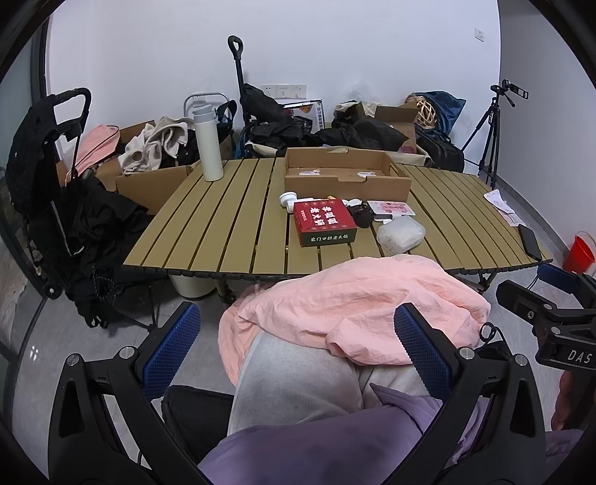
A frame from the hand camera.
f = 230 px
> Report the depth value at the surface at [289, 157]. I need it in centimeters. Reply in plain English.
About 67.2 cm from the camera.
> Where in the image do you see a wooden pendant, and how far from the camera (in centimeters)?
I can't tell, because I don't see any wooden pendant.
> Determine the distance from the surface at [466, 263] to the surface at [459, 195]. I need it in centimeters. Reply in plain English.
Estimated: 34.4 cm.
